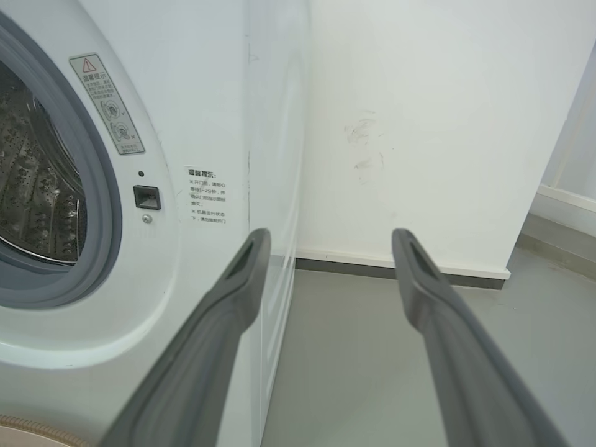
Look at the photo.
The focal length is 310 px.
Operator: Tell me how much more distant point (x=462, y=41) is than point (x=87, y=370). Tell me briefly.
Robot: 11.8 inches behind.
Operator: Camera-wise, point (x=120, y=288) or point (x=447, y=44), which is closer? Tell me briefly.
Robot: That would be point (x=120, y=288).
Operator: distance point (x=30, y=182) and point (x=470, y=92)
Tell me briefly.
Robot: The distance is about 40.7 inches.
